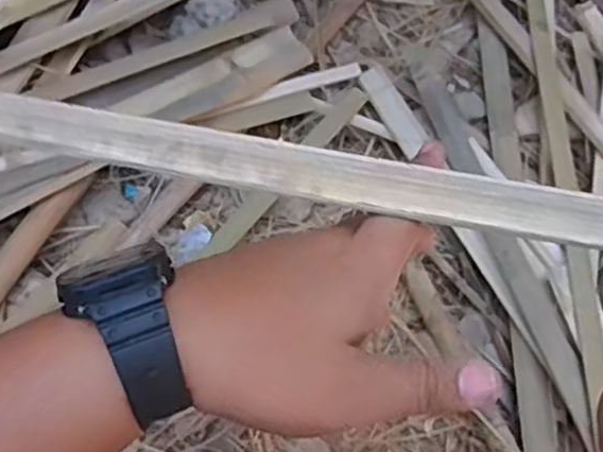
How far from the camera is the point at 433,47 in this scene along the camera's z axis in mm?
976

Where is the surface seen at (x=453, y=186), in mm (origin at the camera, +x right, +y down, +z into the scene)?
(63, -17, 307)

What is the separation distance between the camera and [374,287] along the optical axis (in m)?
0.289

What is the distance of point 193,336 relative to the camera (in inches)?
10.12

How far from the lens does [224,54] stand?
90.2cm

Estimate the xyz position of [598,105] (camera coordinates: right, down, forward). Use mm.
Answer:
(371, -152, 935)

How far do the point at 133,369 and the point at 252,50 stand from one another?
2.366 ft

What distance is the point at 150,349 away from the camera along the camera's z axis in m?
0.244

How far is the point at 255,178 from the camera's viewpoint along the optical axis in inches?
12.22

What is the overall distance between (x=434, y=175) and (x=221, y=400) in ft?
0.416

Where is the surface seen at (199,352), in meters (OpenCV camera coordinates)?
(-0.036, 0.044, 0.257)

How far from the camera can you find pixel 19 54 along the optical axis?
81.2 cm

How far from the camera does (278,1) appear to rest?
93.5 centimetres

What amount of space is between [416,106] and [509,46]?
157 millimetres

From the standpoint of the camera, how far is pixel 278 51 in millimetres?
901

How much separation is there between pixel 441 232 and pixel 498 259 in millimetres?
92

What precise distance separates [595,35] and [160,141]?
0.823 meters

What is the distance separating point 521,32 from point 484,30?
47 millimetres
